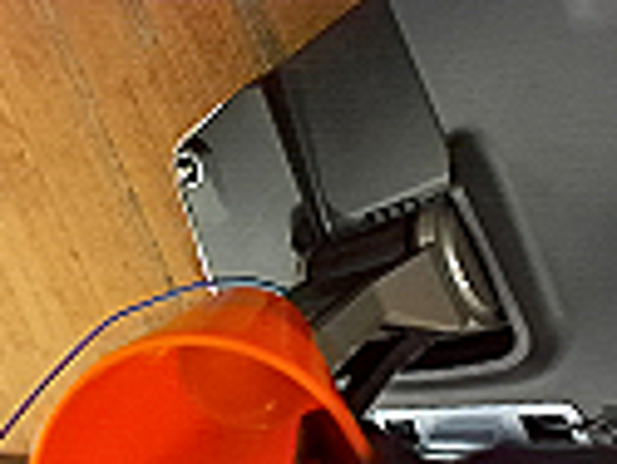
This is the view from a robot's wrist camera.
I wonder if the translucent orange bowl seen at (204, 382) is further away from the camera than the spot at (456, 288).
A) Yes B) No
B
